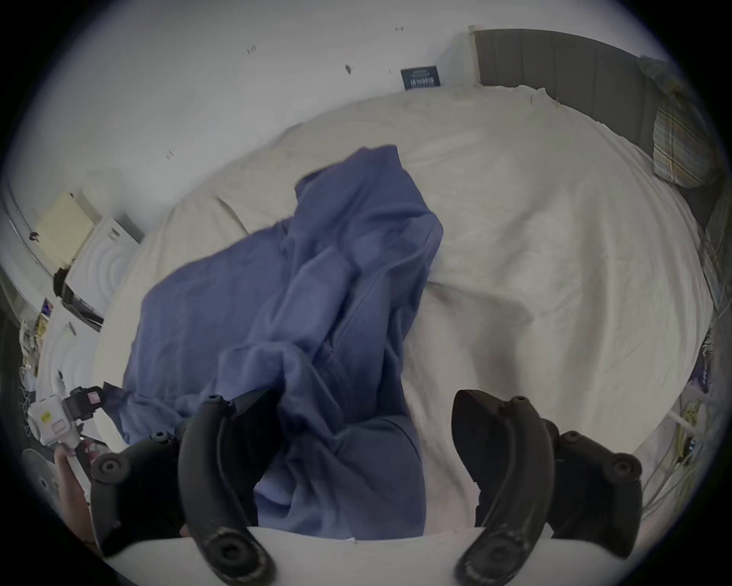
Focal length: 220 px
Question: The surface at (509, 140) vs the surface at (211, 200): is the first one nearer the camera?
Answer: Yes.

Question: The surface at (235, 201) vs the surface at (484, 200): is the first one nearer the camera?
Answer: No.

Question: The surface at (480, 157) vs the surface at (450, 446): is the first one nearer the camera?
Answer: No.

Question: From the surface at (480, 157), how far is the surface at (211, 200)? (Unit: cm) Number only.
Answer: 63.7

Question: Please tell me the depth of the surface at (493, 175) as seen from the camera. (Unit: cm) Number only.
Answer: 21.4

